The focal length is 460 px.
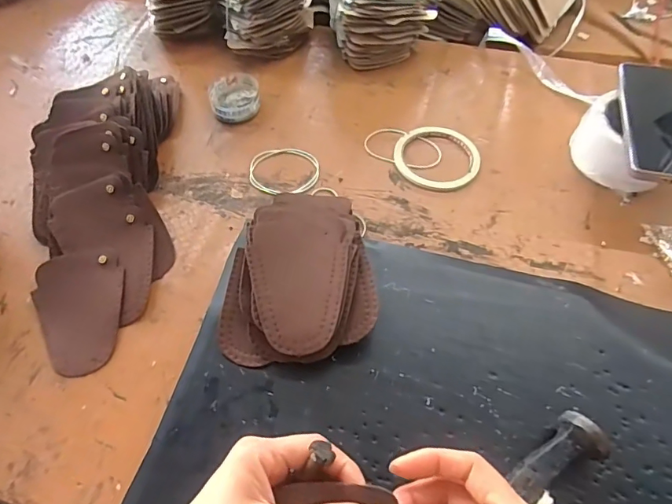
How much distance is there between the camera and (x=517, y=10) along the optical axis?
26.41 inches

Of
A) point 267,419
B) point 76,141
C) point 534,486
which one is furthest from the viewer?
point 76,141

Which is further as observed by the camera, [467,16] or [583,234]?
[467,16]

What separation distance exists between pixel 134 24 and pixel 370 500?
73.0 centimetres

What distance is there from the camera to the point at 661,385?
1.292 feet

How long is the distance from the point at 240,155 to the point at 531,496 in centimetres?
42.9

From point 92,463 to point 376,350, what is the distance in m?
0.25

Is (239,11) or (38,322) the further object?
(239,11)

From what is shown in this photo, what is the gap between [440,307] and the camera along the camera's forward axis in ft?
1.39

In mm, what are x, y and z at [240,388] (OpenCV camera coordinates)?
(-81, 114, 376)

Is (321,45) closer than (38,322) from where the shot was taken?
No

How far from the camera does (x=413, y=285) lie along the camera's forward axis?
435mm

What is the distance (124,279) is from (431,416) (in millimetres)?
309

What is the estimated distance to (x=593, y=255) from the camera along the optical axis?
48.6 cm

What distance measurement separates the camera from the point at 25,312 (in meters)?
0.42

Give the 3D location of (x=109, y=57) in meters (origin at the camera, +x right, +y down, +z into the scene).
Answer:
(-0.342, -0.294, 0.649)

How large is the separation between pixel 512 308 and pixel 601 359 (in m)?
0.08

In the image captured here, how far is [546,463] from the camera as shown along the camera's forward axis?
0.34 m

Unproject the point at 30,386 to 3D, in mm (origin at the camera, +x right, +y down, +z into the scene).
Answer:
(-278, 122, 386)

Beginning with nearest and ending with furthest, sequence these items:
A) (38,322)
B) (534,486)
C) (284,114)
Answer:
(534,486) → (38,322) → (284,114)

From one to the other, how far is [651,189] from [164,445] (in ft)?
1.80

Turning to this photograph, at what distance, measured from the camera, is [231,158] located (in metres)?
0.54

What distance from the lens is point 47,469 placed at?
35.3 cm
